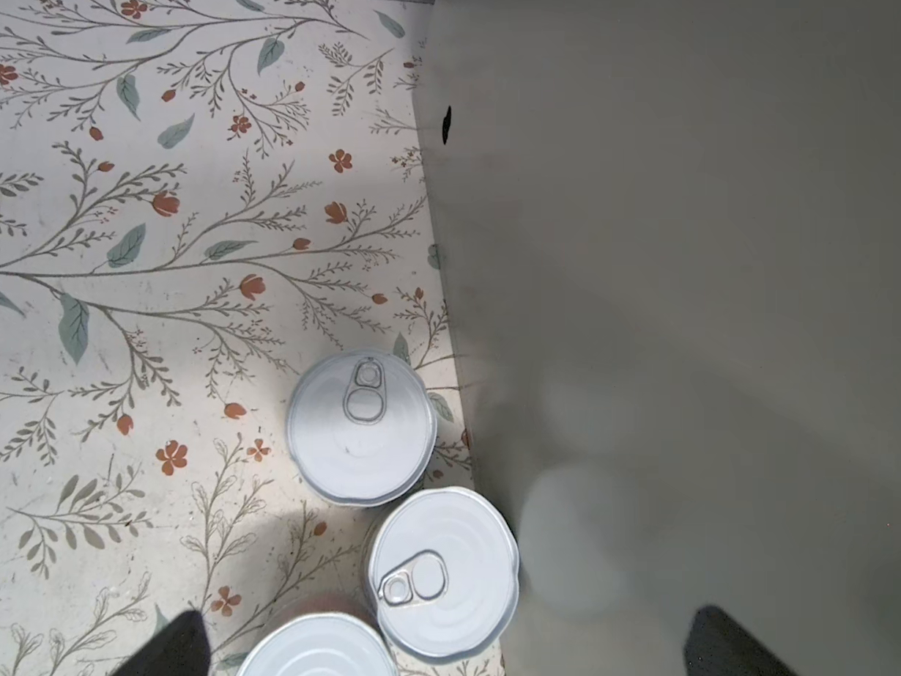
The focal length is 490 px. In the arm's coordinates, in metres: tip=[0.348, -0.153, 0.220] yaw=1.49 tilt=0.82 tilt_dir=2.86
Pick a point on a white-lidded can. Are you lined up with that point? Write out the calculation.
White-lidded can: at (445, 557)
Spot straight below the gripper: (374, 581)
Gap right in the image ≈ 0.033 m
Gap up in the image ≈ 0.010 m
Image right, in the arm's axes = (cos(yaw), sin(yaw)) = (cos(1.49), sin(1.49)) = (0.081, 0.997)
Image up, in the arm's axes = (-sin(yaw), cos(yaw)) = (-0.997, 0.081)
Move = gap right × image right + gap up × image up = 0.033 × (0.081, 0.997) + 0.010 × (-0.997, 0.081) = (-0.007, 0.034) m
New position = tip + move = (0.348, -0.153) + (-0.007, 0.034) = (0.341, -0.119) m
Length of the move = √((-0.007)² + 0.034²) = 0.035 m
Lined up (within 0.02 m)? 0.035 ≥ 0.02, so no
